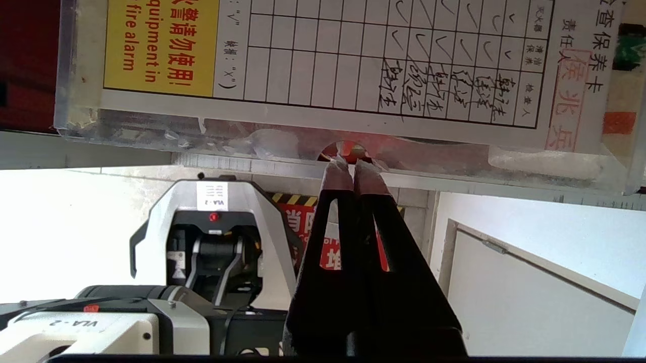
What is the depth separation between point (585, 255) and point (258, 259), the farther of the two? A rough figure will do.
598 millimetres.

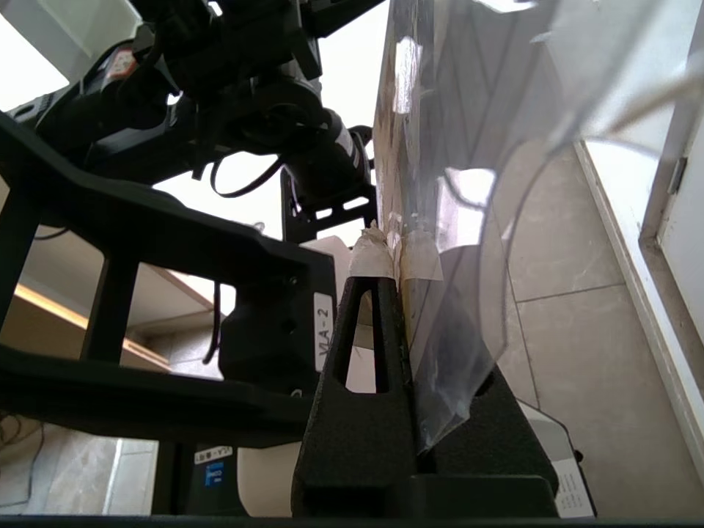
What is the depth separation between point (227, 146) and point (607, 304), the farther of the two? A rough figure will do.
815 millimetres.

